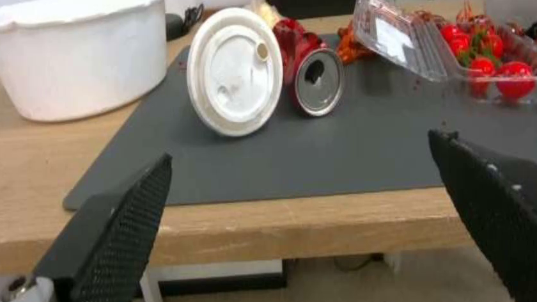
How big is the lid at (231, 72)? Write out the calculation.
Real size ≈ 8.7 cm
Opposite edges: (186, 72), (282, 72)
Size in the image = 282 - 186 = 96 px
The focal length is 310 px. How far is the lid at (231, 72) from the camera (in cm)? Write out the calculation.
Distance = focal length · real size / size in the image = 310 · 8.7 / 96 = 28.1 cm
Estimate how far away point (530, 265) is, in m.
0.073
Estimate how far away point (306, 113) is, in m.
0.314
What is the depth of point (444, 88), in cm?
35.4
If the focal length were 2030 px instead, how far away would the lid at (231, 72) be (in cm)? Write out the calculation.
Distance = focal length · real size / size in the image = 2030 · 8.7 / 96 = 184.0 cm
